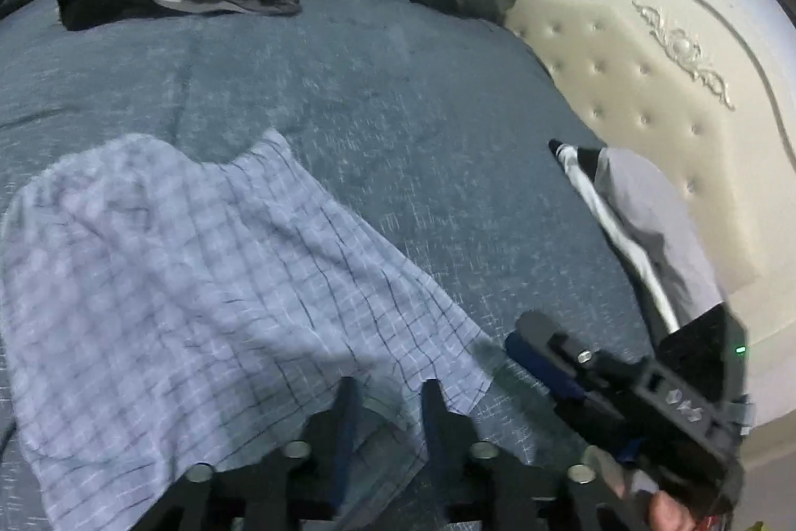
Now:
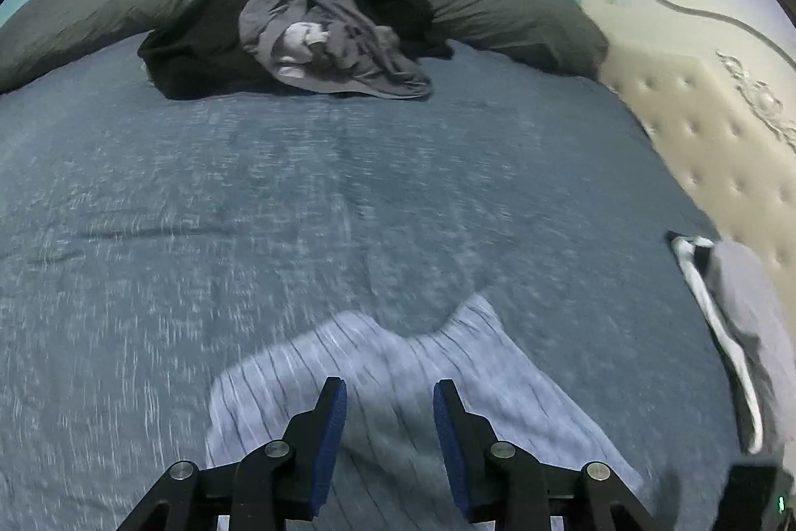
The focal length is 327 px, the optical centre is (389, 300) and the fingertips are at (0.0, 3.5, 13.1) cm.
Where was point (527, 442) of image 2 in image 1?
[314, 266]
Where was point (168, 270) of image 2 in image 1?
[27, 141]
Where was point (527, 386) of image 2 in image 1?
[319, 213]
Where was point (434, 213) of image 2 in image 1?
[256, 83]
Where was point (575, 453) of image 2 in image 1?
[390, 295]
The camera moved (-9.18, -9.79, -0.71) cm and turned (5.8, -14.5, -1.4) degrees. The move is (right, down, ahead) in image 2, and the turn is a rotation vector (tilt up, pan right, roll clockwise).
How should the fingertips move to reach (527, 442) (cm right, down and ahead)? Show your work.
Match in image 1: (314, 266)
Lens distortion: too large to triangulate
Depth by eye ≈ 19.8 cm
Right of the camera ≈ 9.6 cm
Down from the camera ≈ 9.9 cm
From the fingertips = (right, down, depth) - fingertips = (9.6, 9.9, 19.8) - (0.0, 3.5, 13.1) = (9.6, 6.4, 6.7) cm
Between the fingers? no
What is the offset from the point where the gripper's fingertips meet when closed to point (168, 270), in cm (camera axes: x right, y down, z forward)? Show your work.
Match in image 1: (27, 141)
Lens distortion: too large to triangulate
Depth by eye ≈ 19.5 cm
Right of the camera ≈ -15.8 cm
Down from the camera ≈ -2.1 cm
From the fingertips = (right, down, depth) - fingertips = (-15.8, -2.1, 19.5) - (0.0, 3.5, 13.1) = (-15.8, -5.6, 6.4) cm
Between the fingers? no
